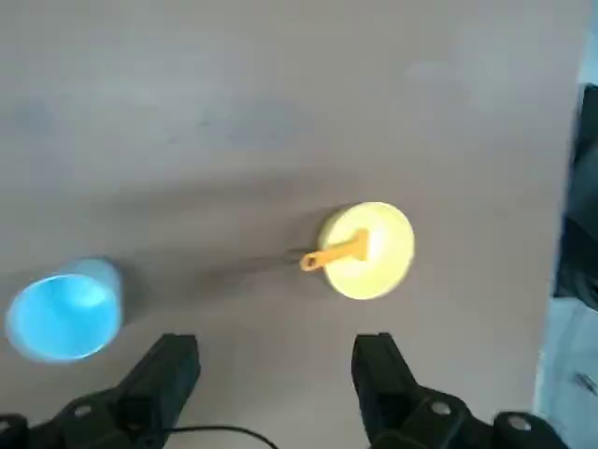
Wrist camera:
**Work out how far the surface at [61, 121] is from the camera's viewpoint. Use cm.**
about 33.5 centimeters

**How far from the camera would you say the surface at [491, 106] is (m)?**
about 0.496 meters

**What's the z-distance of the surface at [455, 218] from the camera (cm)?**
about 51.8 centimeters

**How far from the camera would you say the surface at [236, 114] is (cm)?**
about 38.7 centimeters

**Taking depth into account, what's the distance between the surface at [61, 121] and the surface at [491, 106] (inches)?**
about 20.4 inches

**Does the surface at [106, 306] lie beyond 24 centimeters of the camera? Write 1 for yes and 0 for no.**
1

